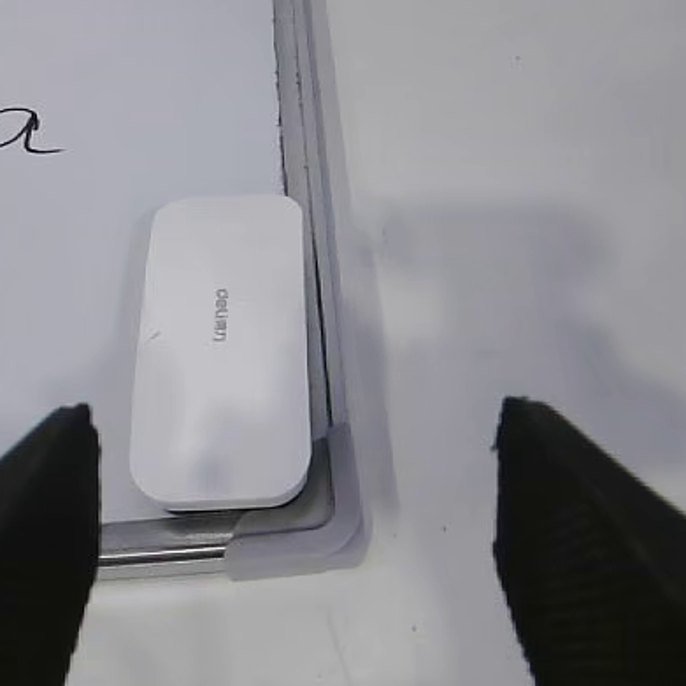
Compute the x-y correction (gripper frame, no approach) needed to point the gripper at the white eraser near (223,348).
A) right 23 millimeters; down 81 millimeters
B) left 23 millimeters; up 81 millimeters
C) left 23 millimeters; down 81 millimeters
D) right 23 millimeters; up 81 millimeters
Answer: C
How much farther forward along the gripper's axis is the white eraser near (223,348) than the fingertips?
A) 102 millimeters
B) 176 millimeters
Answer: B
